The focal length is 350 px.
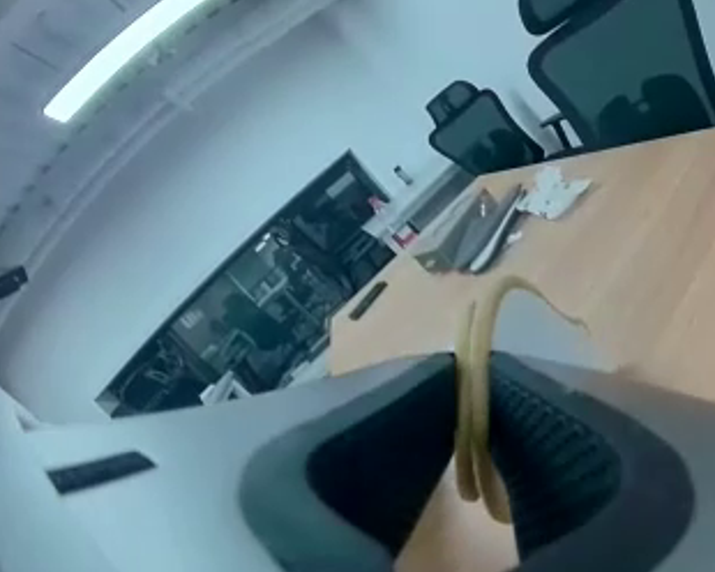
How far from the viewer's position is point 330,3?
7.872 feet

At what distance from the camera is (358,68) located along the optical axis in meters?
2.894

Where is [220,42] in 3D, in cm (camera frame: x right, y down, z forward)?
(-114.6, -169.9, 226.3)

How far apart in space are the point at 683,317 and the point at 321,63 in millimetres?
3403

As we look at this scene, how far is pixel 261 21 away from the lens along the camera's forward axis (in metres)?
2.221

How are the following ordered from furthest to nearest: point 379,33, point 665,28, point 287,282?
point 287,282, point 379,33, point 665,28

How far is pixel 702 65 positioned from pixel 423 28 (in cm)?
208.5

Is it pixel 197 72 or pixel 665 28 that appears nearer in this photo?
pixel 665 28

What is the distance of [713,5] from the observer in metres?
0.474

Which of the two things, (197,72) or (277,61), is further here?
(277,61)

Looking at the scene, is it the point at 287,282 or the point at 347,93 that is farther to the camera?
the point at 287,282

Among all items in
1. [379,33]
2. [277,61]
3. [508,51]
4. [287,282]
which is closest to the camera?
[508,51]

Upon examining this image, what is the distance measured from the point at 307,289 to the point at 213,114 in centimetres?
182.4

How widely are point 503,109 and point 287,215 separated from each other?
2.184 m

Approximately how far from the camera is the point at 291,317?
3.626m

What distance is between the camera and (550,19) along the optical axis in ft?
2.293

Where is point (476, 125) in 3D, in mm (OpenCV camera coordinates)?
(665, -929, 1809)

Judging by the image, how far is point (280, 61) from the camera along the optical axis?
2.846 m

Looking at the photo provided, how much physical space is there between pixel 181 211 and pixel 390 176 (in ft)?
6.359

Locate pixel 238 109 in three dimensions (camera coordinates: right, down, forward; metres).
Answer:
(-1.141, -1.492, 2.950)

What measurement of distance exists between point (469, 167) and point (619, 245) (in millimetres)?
1604

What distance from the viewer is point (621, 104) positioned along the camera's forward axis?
0.688 metres

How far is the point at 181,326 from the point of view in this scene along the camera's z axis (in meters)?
3.510
